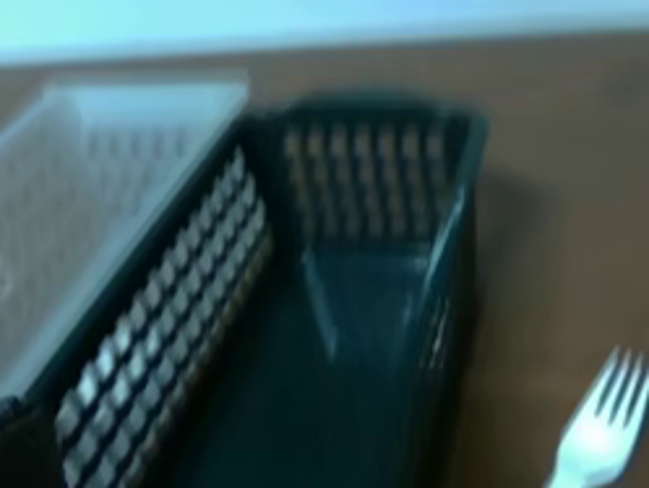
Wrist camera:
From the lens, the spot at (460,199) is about 13.1 inches away.
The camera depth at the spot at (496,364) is 14.4 inches.
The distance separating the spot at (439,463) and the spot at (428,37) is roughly 14.7 inches.
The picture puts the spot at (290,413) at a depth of 14.9 inches.
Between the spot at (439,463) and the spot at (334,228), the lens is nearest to the spot at (439,463).
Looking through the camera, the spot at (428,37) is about 24.5 inches away.
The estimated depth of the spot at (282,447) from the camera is 14.3 inches.
